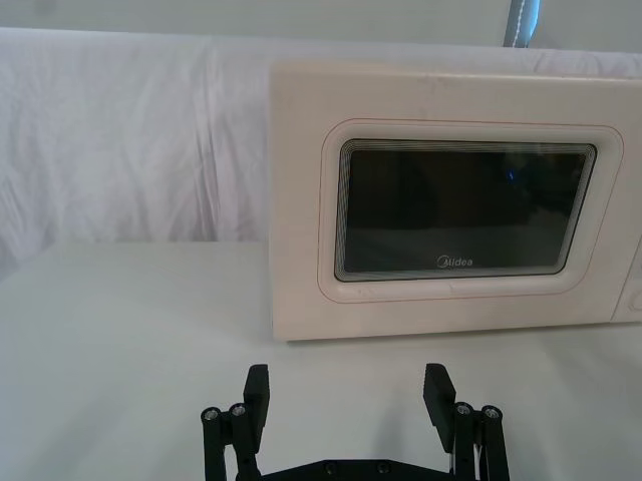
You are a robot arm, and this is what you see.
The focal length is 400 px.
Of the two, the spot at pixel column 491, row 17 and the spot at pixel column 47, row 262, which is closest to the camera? The spot at pixel column 47, row 262
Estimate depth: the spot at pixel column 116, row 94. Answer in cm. 60.1 centimeters
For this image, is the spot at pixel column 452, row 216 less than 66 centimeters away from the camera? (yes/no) Yes
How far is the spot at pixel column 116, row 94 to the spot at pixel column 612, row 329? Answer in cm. 72.3 centimeters
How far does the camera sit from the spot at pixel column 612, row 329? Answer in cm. 41.9 centimeters
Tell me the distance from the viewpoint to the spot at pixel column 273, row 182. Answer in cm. 30.6 centimeters
